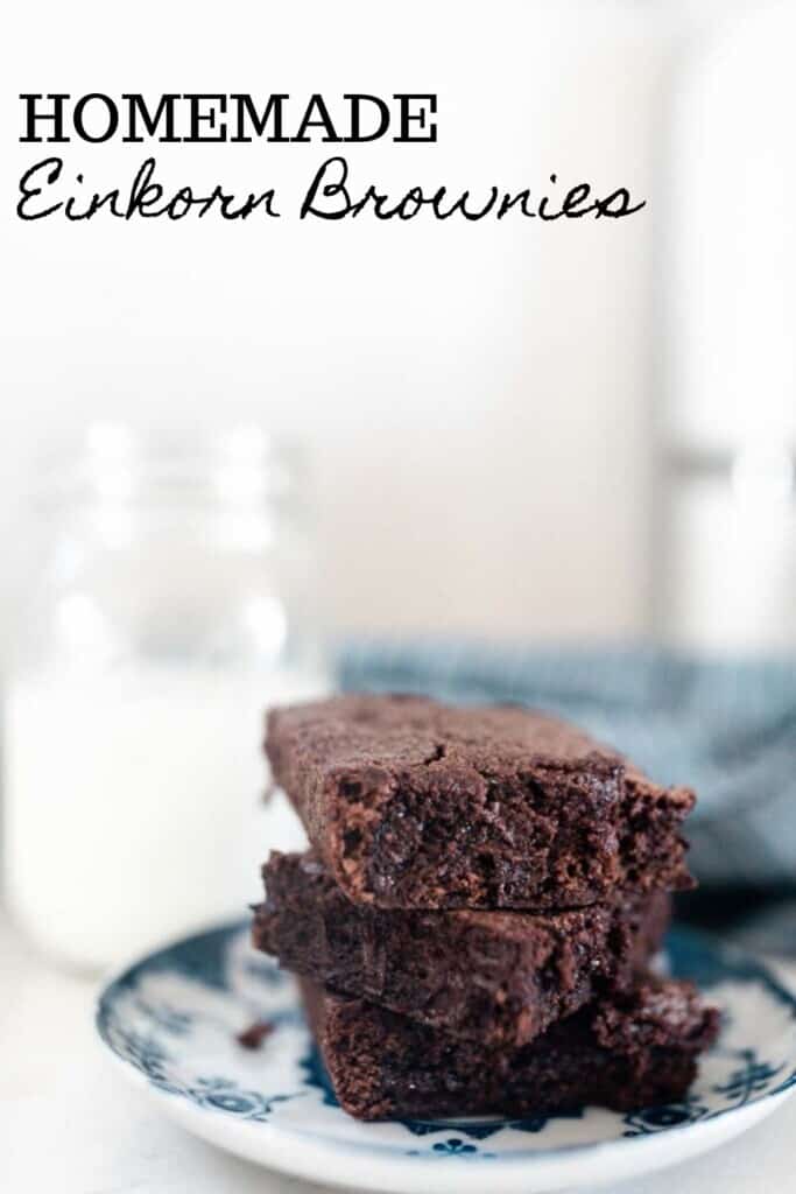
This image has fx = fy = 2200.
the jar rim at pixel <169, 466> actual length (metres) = 0.07
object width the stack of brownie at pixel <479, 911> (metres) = 0.08
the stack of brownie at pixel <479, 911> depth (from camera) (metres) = 0.41
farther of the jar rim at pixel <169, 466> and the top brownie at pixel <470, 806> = jar rim
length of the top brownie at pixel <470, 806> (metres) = 0.08
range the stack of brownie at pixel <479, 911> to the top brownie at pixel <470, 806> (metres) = 0.02
